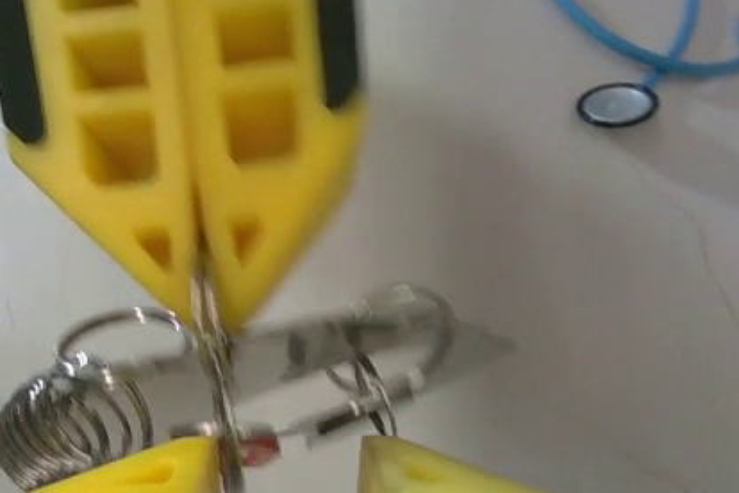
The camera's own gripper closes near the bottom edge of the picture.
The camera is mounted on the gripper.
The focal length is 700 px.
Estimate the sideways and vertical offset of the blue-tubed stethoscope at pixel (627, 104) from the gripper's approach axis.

right 203 mm and down 53 mm

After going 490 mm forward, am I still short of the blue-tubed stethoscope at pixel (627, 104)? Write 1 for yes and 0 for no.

0

